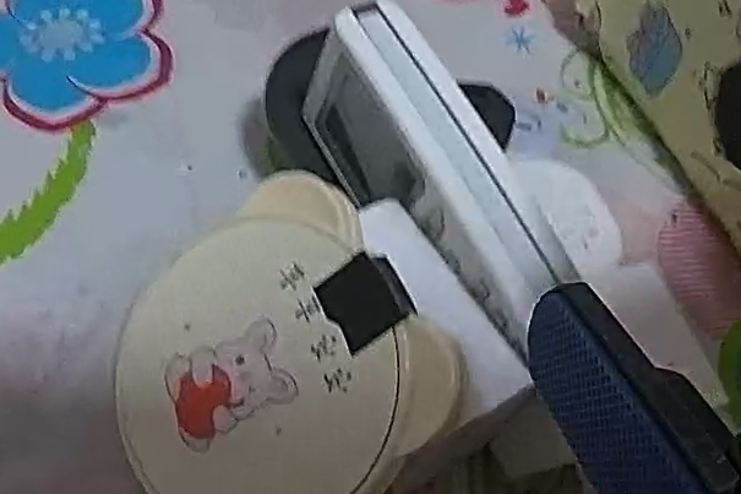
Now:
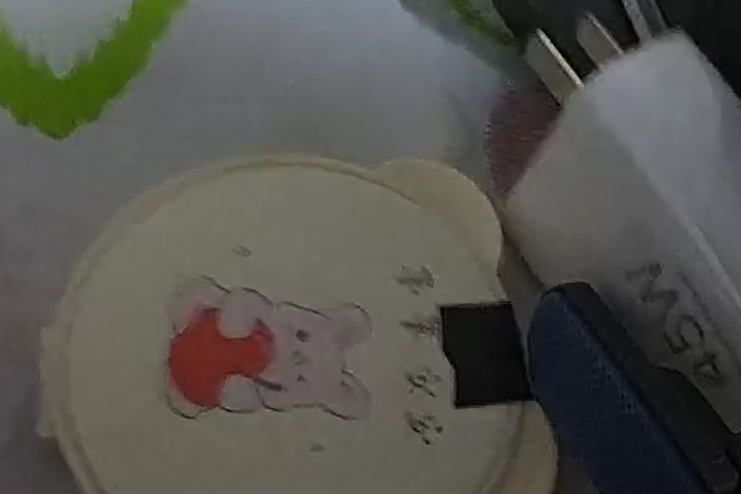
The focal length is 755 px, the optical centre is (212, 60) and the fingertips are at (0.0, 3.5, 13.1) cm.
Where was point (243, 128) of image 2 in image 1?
[116, 265]
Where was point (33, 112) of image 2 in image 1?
out of view
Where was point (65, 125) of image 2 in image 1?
out of view
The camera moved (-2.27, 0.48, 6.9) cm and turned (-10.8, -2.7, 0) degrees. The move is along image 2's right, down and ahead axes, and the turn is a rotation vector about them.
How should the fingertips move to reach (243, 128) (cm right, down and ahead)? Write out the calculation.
Match in image 1: (116, 265)
Lens distortion: small
With the camera's turn undone = (116, 265) rotated by (10.8, 2.7, 0) degrees = (155, 117)
Parallax in x = 155 - 243 = -88 px
Pixels from centre = 155 - 212 = -57 px
Depth = (focal length * move right - pixels from centre * move ahead) / parallax = (755 * (-2.27) - (-57) * 6.9) / (-88) = (-1713.85 - (-393.3)) / (-88) = -1320.55 / (-88) = 15.0 cm
Right of the camera = (x - centre x) * depth / focal length = (243 - 212) * 15.0 / 755 = 0.6 cm
Down from the camera = (y - centre y) * depth / focal length = (128 - 60) * 15.0 / 755 = 1.4 cm
Offset = (right, down, depth) - fingertips = (0.6, 1.4, 15.0) - (0.0, 3.5, 13.1) = (0.6, -2.1, 1.9) cm
Is that point where the fingertips would close? no
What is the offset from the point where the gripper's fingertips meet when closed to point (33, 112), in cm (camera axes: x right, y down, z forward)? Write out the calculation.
Match in image 1: out of view, so can't triangulate
Estimated depth ≈ 14.5 cm
Right of the camera = (x - centre x) * depth / focal length = (33 - 212) * 14.5 / 755 = -3.4 cm
Down from the camera = (y - centre y) * depth / focal length = (112 - 60) * 14.5 / 755 = 1.0 cm
Offset = (right, down, depth) - fingertips = (-3.4, 1.0, 14.5) - (0.0, 3.5, 13.1) = (-3.4, -2.5, 1.4) cm
Is that point where the fingertips would close? no
